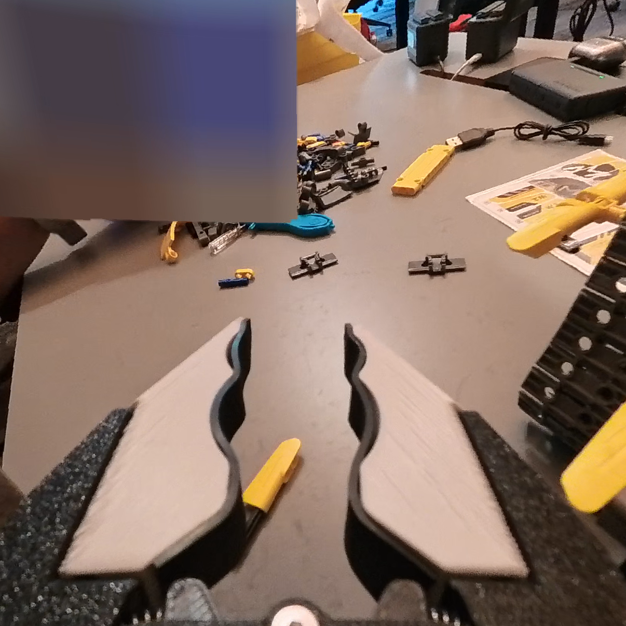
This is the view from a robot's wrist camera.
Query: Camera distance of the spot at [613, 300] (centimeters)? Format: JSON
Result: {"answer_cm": 14.7}
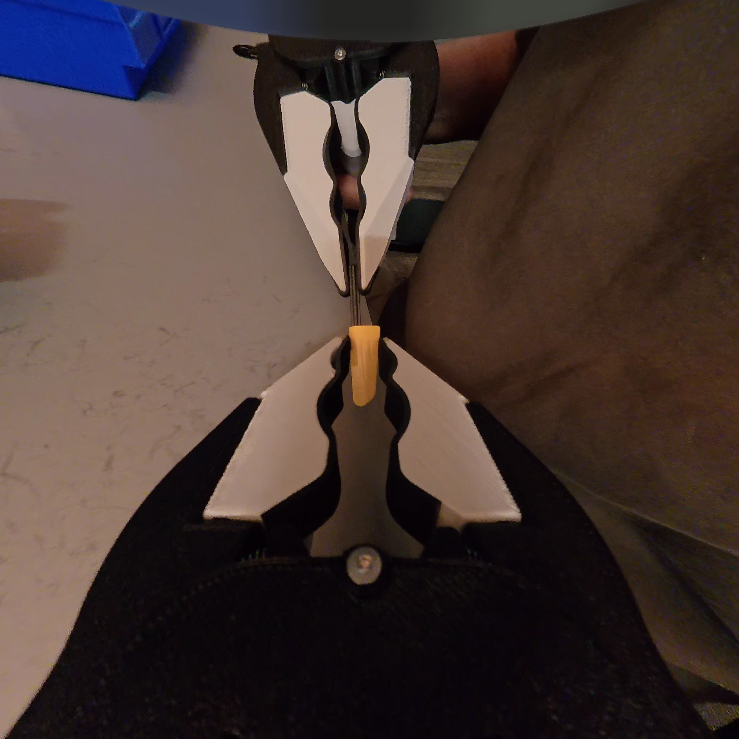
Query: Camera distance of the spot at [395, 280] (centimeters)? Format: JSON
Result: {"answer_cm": 24.4}
